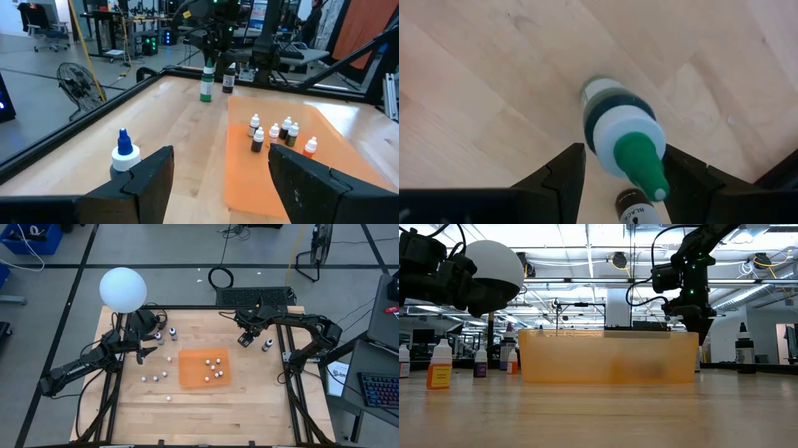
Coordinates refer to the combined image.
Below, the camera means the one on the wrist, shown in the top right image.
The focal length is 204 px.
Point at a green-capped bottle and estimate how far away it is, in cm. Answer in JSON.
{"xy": [617, 121], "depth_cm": 7.6}
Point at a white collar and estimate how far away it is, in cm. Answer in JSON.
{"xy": [615, 140], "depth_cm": 7.7}
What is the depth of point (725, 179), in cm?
6.3
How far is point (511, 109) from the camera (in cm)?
16.3
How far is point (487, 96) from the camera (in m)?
0.158
